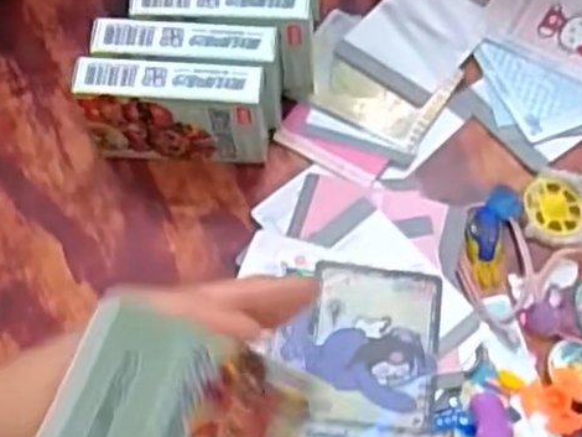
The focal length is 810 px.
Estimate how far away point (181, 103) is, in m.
0.408
